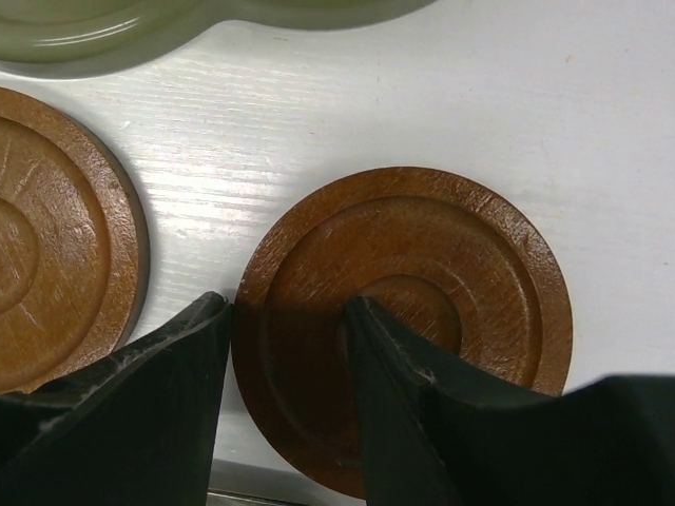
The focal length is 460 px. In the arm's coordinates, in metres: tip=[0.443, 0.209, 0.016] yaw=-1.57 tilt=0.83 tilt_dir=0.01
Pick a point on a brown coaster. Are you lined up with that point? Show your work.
Brown coaster: at (402, 236)
Going straight down, the gripper lands at: (287, 306)
Error right in the image ~ 0.035 m
Error up in the image ~ 0.023 m
Image right, in the arm's axes = (cos(yaw), sin(yaw)) = (cos(-1.57), sin(-1.57)) = (0.001, -1.000)
Image up, in the arm's axes = (-sin(yaw), cos(yaw)) = (1.000, 0.001)
Move = error right * image right + error up * image up = 0.035 * (0.001, -1.000) + 0.023 * (1.000, 0.001) = (0.023, -0.035) m
Target = tip + move = (0.443, 0.209) + (0.023, -0.035) = (0.466, 0.174) m
Length of the move = sqrt(0.023**2 + (-0.035)**2) = 0.042 m
Lined up (within 0.02 m)? 0.042 >= 0.02, so no
